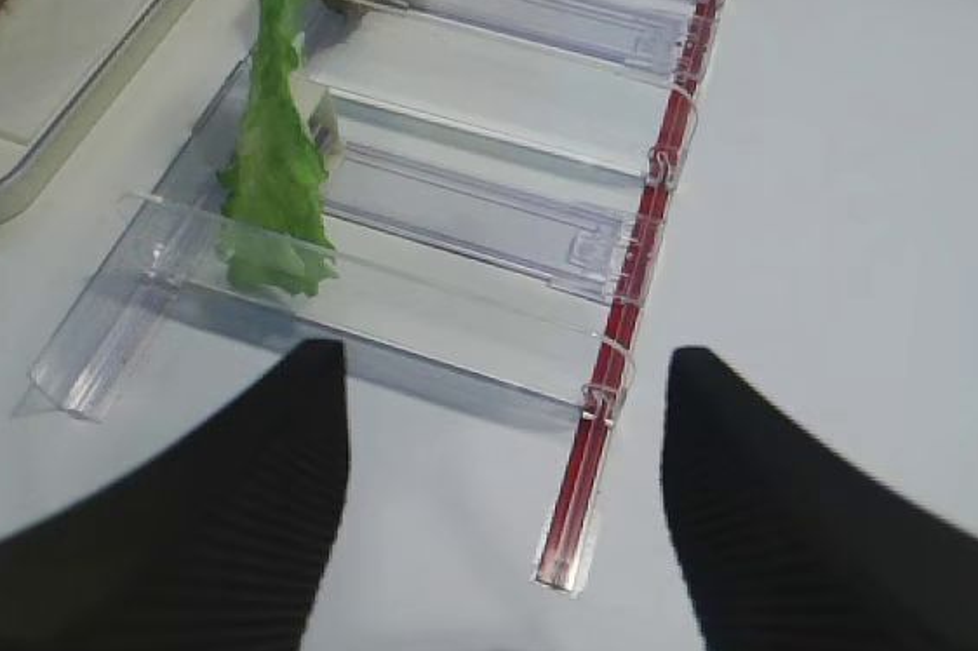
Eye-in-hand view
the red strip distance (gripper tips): 7 inches.
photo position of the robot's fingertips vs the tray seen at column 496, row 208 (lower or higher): Lower.
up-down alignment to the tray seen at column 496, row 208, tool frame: Down by 2 inches.
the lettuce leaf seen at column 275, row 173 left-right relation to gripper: Left.
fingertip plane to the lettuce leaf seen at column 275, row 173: 6 inches.
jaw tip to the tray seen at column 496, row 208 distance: 9 inches.
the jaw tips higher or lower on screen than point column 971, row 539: Higher.
